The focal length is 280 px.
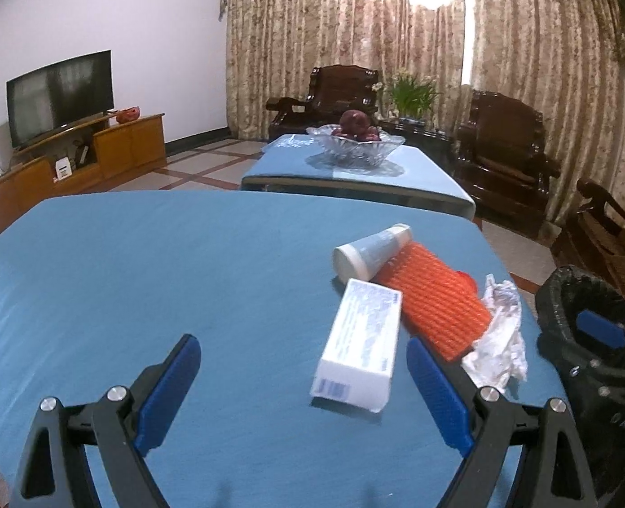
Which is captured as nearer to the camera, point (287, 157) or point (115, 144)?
point (287, 157)

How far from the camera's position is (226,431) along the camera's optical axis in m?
0.17

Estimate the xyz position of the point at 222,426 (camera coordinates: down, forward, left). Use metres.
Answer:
(0.129, 0.170, 0.067)

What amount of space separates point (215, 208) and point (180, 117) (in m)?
3.23

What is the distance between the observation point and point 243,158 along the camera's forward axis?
8.588 feet

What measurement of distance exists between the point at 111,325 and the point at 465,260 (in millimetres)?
471

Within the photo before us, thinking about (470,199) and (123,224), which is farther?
(470,199)

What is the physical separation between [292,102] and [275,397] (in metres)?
2.64

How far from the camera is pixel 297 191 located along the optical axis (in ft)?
2.08

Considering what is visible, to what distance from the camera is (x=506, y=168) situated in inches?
64.02

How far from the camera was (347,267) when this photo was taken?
288 millimetres

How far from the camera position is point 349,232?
1.352 feet

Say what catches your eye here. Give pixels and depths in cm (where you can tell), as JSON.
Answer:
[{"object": "grey-white tube", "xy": [372, 251], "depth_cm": 27.9}, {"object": "blue table", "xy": [123, 285], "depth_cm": 29.0}, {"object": "black bin", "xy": [590, 303]}, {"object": "TV", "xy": [60, 94]}, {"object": "glass fruit bowl", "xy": [354, 148]}, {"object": "white carton", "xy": [359, 346], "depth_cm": 20.5}]

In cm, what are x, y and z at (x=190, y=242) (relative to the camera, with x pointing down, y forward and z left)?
(-1.8, 37.6, 17.7)

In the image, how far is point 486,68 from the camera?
172.7 cm

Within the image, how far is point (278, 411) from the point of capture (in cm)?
18.6

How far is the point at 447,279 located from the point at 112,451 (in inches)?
10.94

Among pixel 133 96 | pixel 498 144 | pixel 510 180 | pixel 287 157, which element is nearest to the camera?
pixel 287 157
